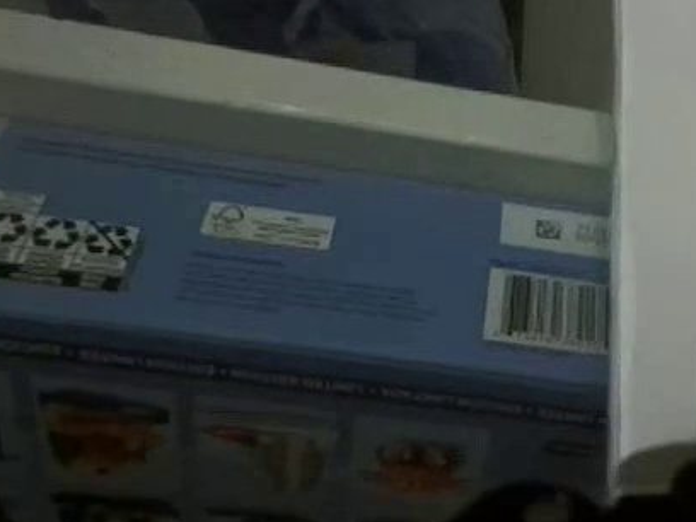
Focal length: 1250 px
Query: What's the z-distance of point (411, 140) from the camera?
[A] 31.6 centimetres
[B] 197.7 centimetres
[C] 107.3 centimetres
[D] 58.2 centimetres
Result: [A]
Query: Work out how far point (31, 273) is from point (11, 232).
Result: 1.4 centimetres
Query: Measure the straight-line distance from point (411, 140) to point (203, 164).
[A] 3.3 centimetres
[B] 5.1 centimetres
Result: [B]
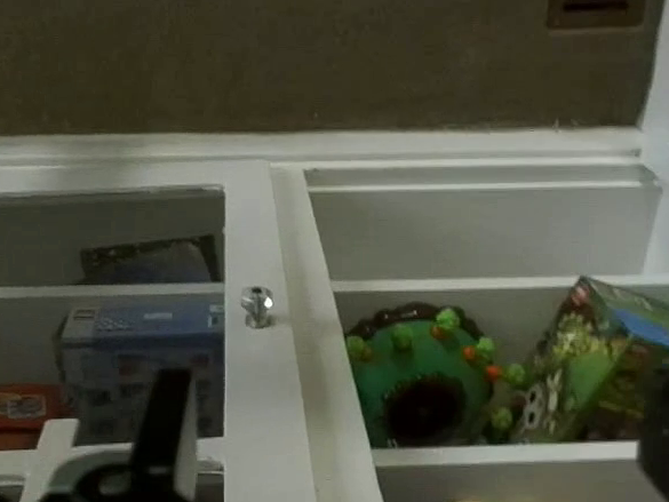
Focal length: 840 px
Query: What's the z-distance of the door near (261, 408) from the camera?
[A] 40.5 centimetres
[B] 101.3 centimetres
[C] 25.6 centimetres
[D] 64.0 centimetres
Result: [D]
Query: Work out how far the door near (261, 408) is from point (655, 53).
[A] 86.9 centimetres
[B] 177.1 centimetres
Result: [A]
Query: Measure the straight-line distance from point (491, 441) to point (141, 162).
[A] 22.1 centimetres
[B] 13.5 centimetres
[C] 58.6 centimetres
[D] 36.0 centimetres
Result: [C]
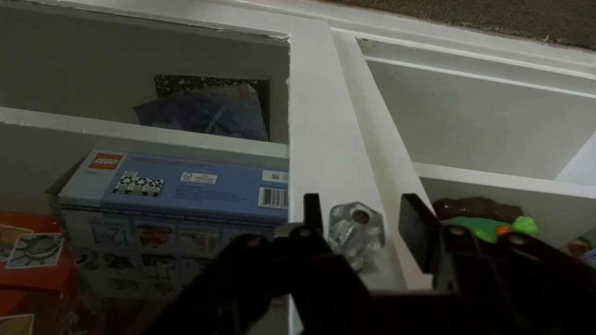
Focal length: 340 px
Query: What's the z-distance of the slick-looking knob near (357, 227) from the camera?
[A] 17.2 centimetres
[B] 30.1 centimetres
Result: [A]
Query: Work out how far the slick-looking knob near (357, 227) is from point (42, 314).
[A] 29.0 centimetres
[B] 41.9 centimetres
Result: [A]
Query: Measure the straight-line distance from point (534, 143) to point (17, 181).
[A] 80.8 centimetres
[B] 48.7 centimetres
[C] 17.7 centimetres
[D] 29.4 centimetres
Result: [A]
